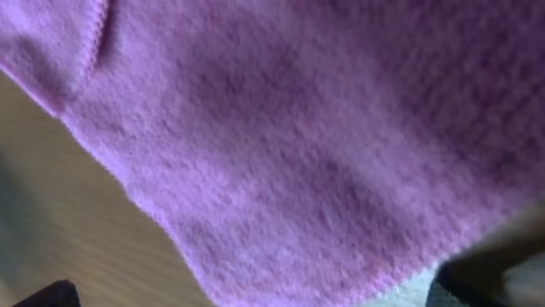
the spot at pixel (142, 143) distance from viewpoint: 12.3 cm
the spot at pixel (59, 94) distance from viewpoint: 13.4 cm
the spot at pixel (401, 269) distance from viewpoint: 9.0 cm
the spot at pixel (371, 52) distance from viewpoint: 7.9 cm
the spot at pixel (527, 123) distance from viewpoint: 7.1 cm
the spot at pixel (240, 219) distance from viewpoint: 11.3 cm
camera range to the spot at pixel (350, 49): 8.1 cm
measured distance the spot at pixel (371, 52) to the spot at pixel (527, 123): 3.0 cm
